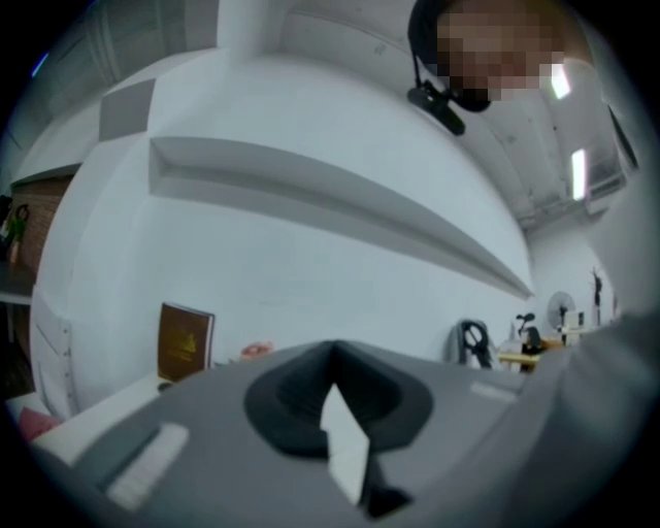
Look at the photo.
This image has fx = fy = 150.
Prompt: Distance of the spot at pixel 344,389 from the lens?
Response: 9.2 cm.

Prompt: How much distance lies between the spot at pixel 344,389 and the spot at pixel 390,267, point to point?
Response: 59.2 cm.

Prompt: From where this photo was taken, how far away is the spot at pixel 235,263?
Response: 44.2 cm.

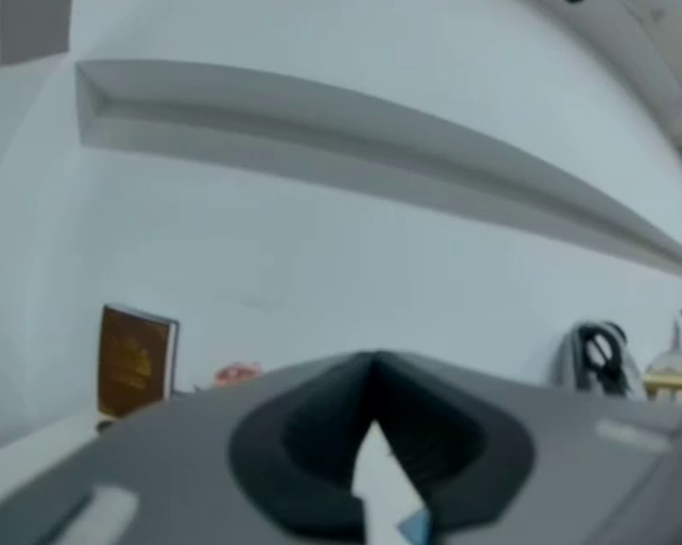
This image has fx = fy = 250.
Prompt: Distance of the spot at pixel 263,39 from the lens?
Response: 40.3 cm.

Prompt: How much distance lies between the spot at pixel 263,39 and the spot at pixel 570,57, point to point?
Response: 153.8 cm.

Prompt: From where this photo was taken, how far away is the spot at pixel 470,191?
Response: 63.7 cm.

